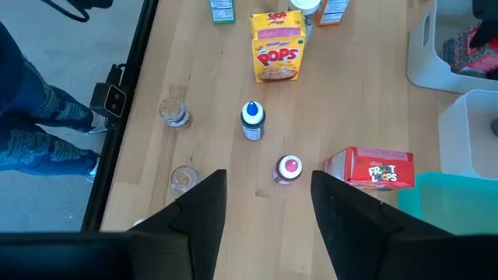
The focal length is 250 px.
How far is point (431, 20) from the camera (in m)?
0.373
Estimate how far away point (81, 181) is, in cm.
125.0
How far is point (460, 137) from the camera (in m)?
0.353
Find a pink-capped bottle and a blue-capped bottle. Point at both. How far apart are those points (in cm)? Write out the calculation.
Pink-capped bottle: at (289, 169), depth ≈ 30.6 cm
Blue-capped bottle: at (252, 120), depth ≈ 33.0 cm
Gap across the image ≈ 7.5 cm
Depth gap = 33.0 - 30.6 = 2.4 cm
Straight-line distance = √(gap across the image² + depth gap²) = √(7.5² + 2.4²) = 7.9 cm
